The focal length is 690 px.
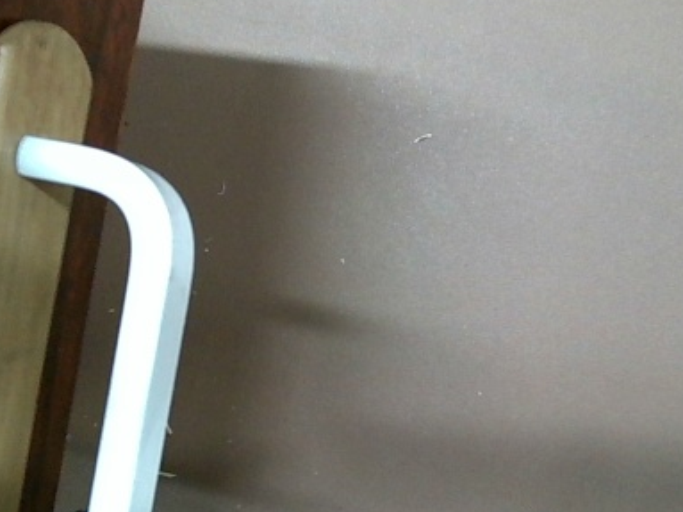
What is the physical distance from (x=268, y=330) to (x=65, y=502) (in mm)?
112

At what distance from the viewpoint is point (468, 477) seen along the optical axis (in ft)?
0.85

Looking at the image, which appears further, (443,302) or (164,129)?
(164,129)

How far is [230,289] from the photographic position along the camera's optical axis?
280 mm

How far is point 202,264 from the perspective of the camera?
282 mm

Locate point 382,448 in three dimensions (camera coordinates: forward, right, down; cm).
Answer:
(26.7, 1.6, 7.5)

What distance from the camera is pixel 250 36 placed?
0.28 meters

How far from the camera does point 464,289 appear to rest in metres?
0.26

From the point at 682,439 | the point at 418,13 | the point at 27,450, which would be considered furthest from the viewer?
the point at 418,13

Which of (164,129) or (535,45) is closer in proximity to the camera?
(535,45)

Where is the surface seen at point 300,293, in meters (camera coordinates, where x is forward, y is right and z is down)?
(0.274, -0.016, 0.015)

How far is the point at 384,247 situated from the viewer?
0.27m

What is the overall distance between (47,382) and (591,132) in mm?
202

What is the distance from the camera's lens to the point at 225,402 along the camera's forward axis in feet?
0.92

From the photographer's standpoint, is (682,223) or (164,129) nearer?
(682,223)

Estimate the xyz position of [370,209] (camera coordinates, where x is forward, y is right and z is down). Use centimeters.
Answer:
(27.0, 1.1, -1.8)

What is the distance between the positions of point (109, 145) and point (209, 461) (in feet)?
0.54

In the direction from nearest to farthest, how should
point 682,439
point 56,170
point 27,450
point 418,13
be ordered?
point 56,170, point 27,450, point 682,439, point 418,13

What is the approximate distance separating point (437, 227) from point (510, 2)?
0.09 m

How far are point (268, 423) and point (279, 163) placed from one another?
0.10 meters

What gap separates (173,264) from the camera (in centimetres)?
11.2

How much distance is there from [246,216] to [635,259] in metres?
0.15

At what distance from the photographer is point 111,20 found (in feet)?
0.49
